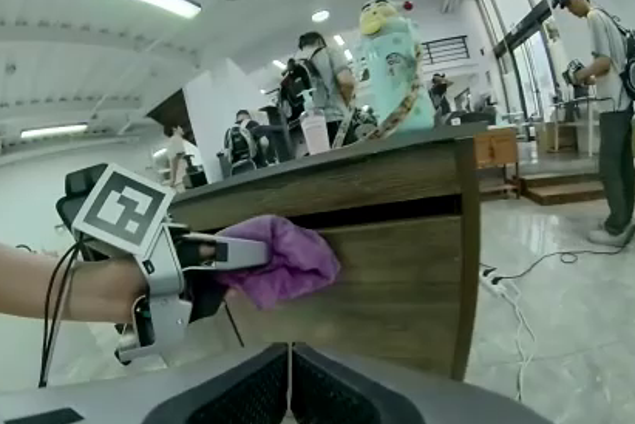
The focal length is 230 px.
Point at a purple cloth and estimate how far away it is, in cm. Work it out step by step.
Position in the image: (303, 265)
Edges: (258, 216), (288, 299)
Size in pixels = sqrt((288 - 258)^2 + (299 - 216)^2) = 88 px
Real size ≈ 10.7 cm
Distance = focal length * real size / size in pixels = 230 * 10.7 / 88 = 28.0 cm
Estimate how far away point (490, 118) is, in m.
2.004
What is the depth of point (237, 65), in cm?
322.9
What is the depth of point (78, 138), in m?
3.587
